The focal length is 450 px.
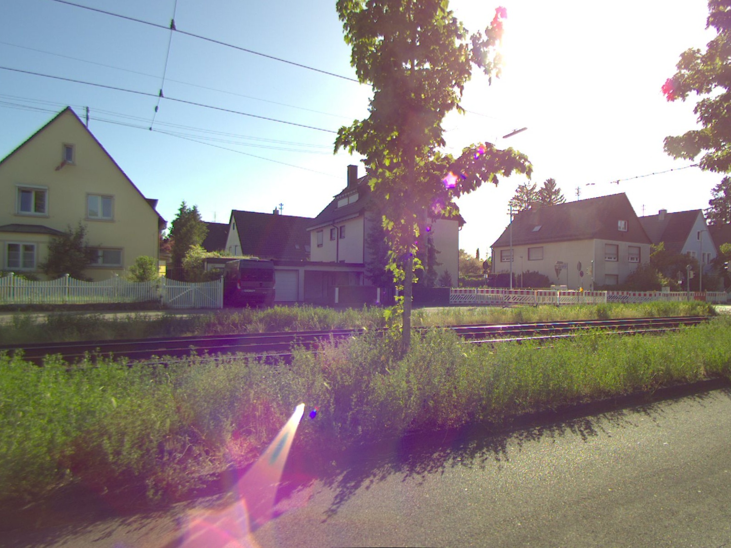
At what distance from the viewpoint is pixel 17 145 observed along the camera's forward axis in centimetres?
2441

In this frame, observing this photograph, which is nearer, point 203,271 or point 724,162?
point 724,162

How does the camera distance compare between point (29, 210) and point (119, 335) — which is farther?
point (29, 210)

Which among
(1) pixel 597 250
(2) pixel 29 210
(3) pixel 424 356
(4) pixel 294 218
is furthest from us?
(4) pixel 294 218

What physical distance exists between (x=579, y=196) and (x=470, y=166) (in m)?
53.6

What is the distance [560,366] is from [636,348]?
225 cm

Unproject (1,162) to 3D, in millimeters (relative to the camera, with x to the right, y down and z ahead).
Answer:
(-18577, -5492, 24266)

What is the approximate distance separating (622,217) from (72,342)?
5255cm

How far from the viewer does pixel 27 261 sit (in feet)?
78.1

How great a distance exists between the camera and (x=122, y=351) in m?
10.0

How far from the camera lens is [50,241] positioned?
79.5 feet

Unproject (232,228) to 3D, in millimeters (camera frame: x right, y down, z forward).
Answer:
(-15754, -5254, 54901)

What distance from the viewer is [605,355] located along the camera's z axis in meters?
6.33

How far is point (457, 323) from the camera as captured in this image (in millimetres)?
15362

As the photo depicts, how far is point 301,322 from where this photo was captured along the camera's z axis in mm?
13503

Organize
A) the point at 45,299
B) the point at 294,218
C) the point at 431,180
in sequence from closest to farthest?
the point at 431,180
the point at 45,299
the point at 294,218

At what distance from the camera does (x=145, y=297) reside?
71.3 feet

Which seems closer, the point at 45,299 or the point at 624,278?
the point at 45,299

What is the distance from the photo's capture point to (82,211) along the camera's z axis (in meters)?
25.8

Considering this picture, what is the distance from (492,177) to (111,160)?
26517mm

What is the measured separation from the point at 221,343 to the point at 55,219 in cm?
1999

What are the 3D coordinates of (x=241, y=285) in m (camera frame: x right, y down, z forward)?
(-6.44, 0.58, 23.86)

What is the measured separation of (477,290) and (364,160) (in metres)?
25.9
